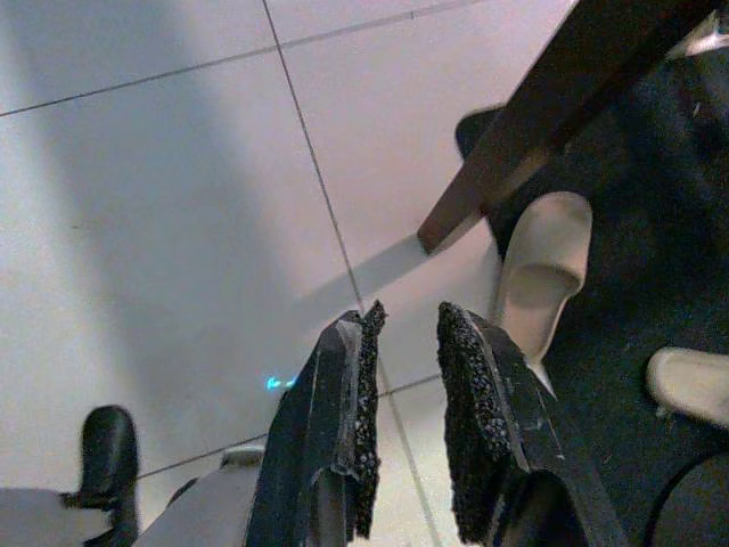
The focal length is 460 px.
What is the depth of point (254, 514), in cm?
6.4
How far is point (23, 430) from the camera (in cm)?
62.2
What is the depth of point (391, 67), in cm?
73.6
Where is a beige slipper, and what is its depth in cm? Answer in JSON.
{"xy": [546, 279], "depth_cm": 64.4}
